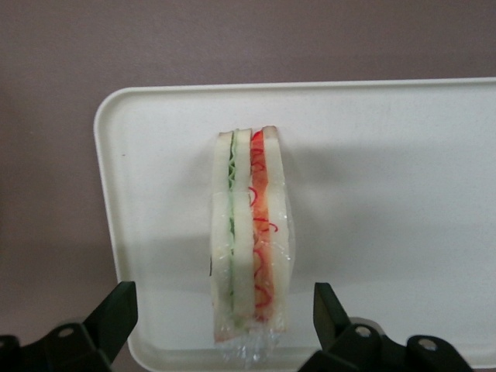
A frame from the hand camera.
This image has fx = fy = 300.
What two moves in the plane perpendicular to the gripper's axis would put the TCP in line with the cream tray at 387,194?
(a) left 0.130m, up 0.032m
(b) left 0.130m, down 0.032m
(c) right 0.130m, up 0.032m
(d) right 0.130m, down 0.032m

(c) right 0.130m, up 0.032m

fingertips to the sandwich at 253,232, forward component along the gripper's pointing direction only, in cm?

1.5cm

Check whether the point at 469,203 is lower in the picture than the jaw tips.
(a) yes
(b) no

(b) no

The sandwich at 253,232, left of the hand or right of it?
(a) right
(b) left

(a) right

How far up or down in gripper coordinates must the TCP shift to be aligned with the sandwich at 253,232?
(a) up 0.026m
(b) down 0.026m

(a) up 0.026m

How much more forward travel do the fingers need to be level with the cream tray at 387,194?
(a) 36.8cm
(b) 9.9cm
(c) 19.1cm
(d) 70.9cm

(b) 9.9cm

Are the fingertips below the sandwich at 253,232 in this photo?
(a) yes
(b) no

(a) yes

